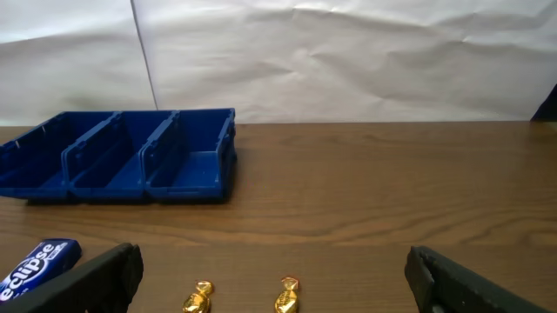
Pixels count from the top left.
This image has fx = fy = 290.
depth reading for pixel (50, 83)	59.2 cm
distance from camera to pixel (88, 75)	57.7 cm
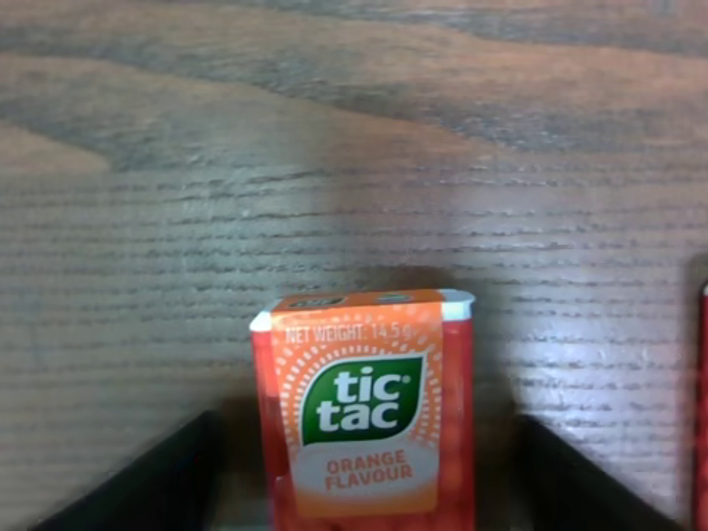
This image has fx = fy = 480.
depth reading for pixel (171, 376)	10.1 cm
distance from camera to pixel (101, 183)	9.8 cm
